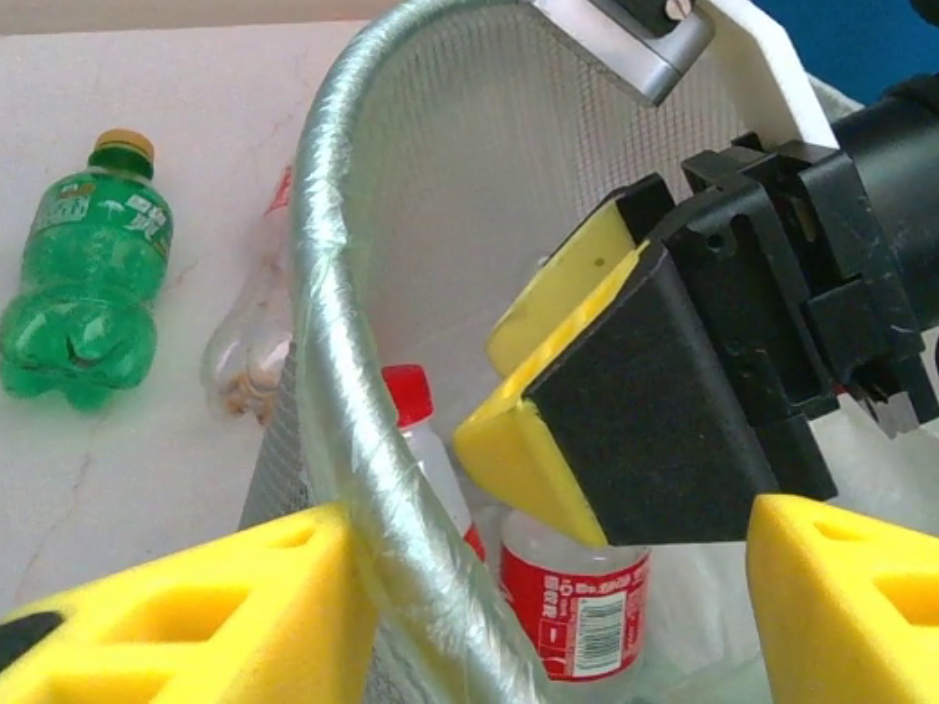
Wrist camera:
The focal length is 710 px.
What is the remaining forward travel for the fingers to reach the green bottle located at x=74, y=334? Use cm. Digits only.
19.0
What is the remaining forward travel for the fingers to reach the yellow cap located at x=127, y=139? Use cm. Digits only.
31.7
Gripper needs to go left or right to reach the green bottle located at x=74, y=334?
left
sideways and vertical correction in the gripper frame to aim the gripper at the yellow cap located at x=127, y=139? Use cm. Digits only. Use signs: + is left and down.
(+24.2, +3.3)
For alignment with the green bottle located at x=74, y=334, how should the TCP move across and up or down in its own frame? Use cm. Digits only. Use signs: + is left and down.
(+20.8, +8.4)
